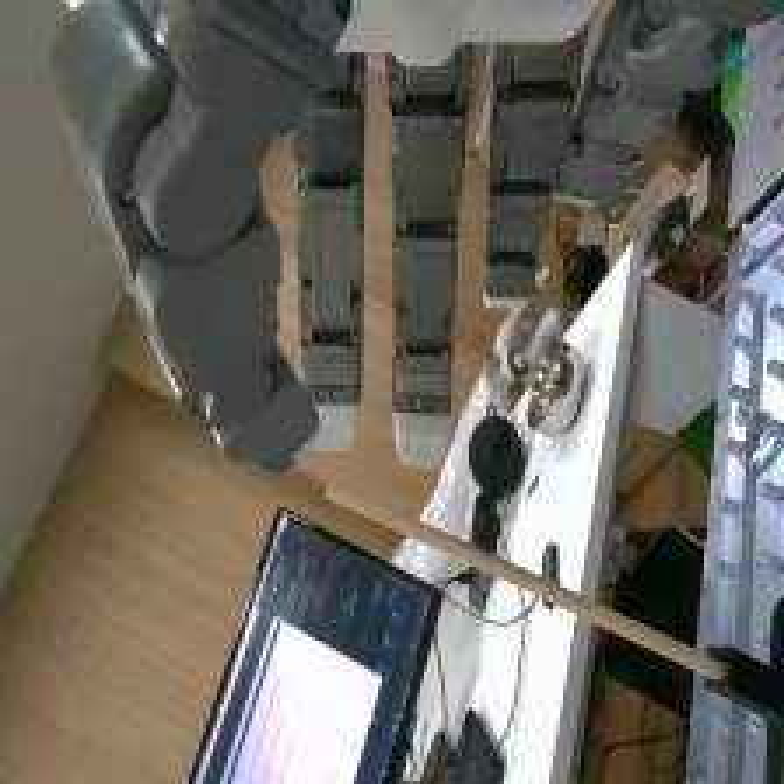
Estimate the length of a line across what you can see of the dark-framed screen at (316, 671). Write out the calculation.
Physical span ≈ 32.3 cm
Edge pixels: (236, 645), (415, 705)
Span in the image = √((415 − 236)² + (705 − 645)²) = 189 px
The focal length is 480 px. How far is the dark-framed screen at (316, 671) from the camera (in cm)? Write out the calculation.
Depth = focal length × physical span / span in the image = 480 × 32.3 / 189 = 82.0 cm
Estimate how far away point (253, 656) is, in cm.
83.8
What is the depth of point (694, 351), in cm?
64.8
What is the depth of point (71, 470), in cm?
253.9
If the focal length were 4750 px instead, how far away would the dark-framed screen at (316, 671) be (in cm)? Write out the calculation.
Depth = focal length × physical span / span in the image = 4750 × 32.3 / 189 = 811.8 cm
